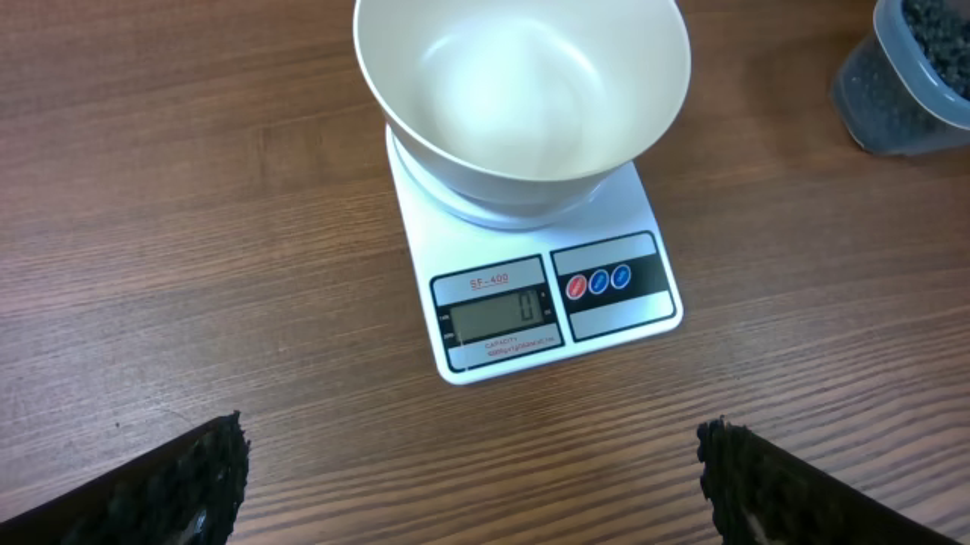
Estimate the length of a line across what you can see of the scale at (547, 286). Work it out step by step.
Real size ≈ 14.9 cm
Edge pixels: (415, 260), (647, 202)
Apparent size = √((647 - 415)² + (260 - 202)²) = 239 px
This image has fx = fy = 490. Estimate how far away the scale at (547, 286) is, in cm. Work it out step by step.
Depth = focal length × real size / apparent size = 490 × 14.9 / 239 = 30.5 cm
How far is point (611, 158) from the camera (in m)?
0.27
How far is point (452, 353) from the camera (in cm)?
27.3
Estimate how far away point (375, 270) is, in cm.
30.2
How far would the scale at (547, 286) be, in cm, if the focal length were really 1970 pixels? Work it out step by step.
Depth = focal length × real size / apparent size = 1970 × 14.9 / 239 = 122.8 cm
